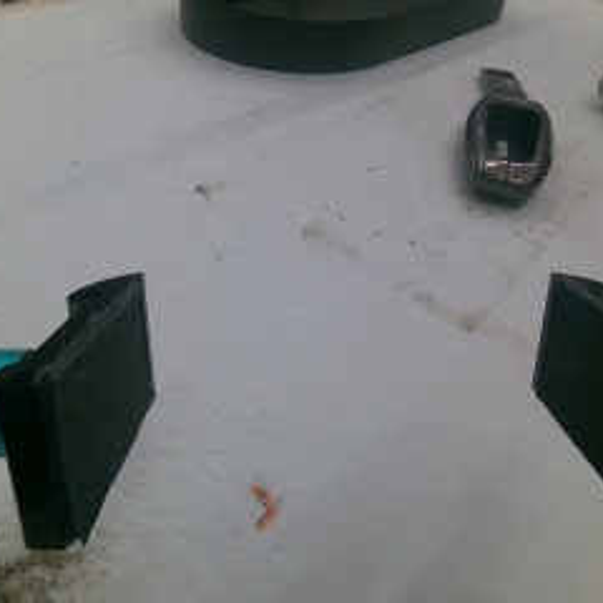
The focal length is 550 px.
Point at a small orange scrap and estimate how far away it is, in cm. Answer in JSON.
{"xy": [262, 493], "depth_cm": 13.5}
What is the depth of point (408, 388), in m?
0.163
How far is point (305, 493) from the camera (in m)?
0.136
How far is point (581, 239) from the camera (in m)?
0.226
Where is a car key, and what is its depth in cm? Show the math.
Pixel: (508, 124)
Opposite edges: (466, 134), (551, 134)
Size in the image = 551 - 466 = 85 px
Actual size: about 3.8 cm
Depth = focal length * actual size / size in the image = 550 * 3.8 / 85 = 24.6 cm
